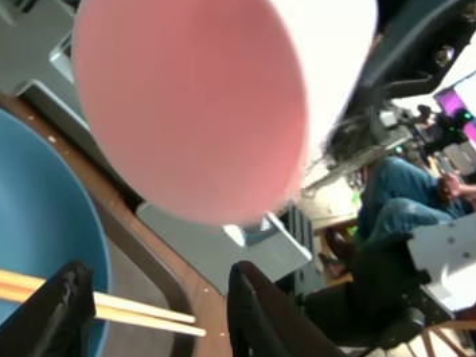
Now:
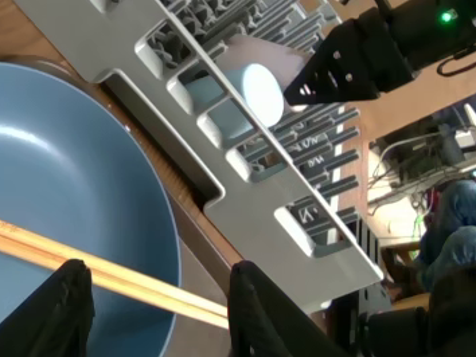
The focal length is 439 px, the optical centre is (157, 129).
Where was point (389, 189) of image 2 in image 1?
[326, 172]
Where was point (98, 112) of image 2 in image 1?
[17, 128]
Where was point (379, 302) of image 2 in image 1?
[315, 281]
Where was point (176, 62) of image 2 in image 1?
hidden
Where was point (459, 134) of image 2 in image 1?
[383, 114]
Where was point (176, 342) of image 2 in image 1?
[116, 349]
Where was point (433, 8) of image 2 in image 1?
moved
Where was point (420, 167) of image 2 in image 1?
[351, 148]
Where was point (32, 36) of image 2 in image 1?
out of view
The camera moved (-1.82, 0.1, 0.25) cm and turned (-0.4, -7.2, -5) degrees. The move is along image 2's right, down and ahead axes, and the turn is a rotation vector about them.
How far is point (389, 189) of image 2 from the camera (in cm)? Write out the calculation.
Match in image 1: (326, 172)
Lens distortion: small
With the camera's turn undone = (326, 172) rotated by (0.4, 7.2, 5) degrees = (388, 189)
Shift in x = 388 − 389 = -1 px, too small to triangulate
Depth by eye ≈ 282.8 cm
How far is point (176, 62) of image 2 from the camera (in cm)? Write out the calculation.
Match in image 1: hidden, so can't triangulate
Depth by eye ≈ 37.7 cm
